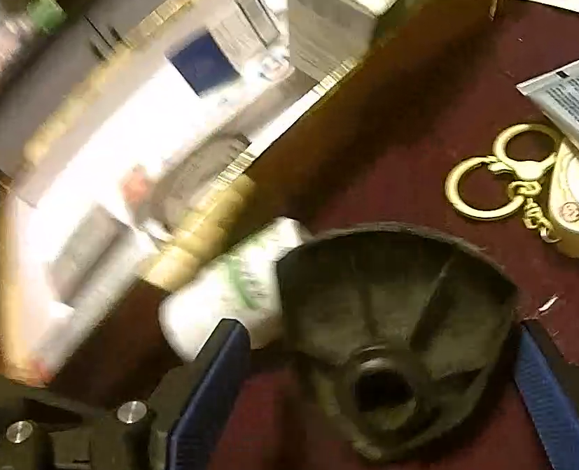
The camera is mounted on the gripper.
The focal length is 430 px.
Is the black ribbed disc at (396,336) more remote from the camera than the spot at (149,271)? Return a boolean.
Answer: false
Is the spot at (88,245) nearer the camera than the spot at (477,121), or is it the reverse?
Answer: The spot at (477,121), by the look of it.
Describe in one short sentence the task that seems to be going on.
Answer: The gripper seems to be picking up or placing a dark plastic part among small items on a dark red surface.
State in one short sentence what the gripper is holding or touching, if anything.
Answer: The gripper seems to be holding a dark, rounded plastic part with ribs and a central hole between its fingers.
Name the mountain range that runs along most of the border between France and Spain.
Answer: the Pyrenees
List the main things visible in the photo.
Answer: dark ribbed plastic part, white cylinder, gold keychain rings, gripper fingers, dark red surface
